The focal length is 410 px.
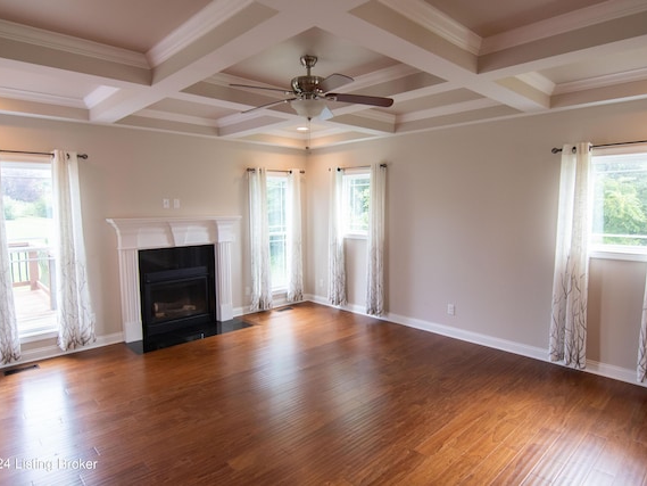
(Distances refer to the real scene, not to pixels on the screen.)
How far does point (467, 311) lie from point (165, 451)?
3537 mm

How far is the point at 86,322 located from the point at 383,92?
4.01m

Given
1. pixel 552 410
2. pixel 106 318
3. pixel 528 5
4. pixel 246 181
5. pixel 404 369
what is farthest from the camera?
pixel 246 181

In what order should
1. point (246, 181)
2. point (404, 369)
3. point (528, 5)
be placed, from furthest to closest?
point (246, 181)
point (404, 369)
point (528, 5)

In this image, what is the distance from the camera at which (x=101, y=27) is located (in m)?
2.59

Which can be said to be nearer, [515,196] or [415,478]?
[415,478]

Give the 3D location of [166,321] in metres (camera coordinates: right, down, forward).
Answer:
(-2.03, 1.01, 5.29)

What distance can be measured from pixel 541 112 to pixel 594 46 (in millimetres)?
1758

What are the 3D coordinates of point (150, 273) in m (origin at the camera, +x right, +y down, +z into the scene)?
(-2.15, 0.38, 5.11)

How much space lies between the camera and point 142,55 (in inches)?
120

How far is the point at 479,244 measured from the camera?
4.67 m

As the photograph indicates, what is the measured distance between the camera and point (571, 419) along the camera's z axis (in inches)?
121

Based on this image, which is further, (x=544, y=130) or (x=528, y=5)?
(x=544, y=130)

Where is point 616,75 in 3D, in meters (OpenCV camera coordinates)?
(2.48, -1.41, 3.36)

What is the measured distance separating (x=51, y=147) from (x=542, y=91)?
4.95m

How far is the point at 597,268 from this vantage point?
3.81 meters

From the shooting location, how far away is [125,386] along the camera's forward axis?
3729mm

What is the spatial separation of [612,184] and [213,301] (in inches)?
193

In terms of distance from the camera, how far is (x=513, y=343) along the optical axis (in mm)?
4458

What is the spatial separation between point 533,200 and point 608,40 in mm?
2119

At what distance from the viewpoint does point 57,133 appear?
4355 mm

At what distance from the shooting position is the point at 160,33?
268 cm

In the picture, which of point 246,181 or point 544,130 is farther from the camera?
point 246,181
